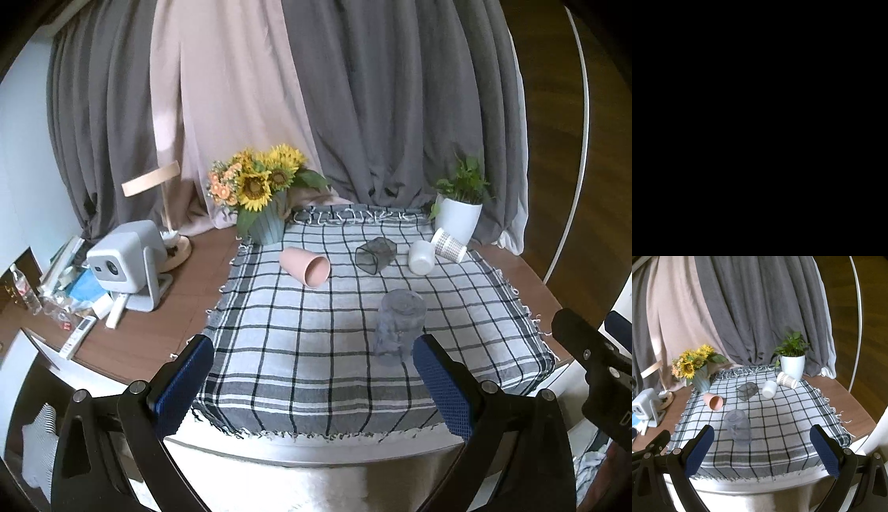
Taking the white projector at (126, 264) as the reference, the white patterned cup at (448, 245) is farther away by 7 inches.
As far as I can tell, the potted plant at (460, 209) is 21 inches from the camera.
From the viewpoint of this photo, the pink cup at (305, 265) is 19 inches away.
The distance between the lens and the spot at pixel (136, 254) is 16 inches.
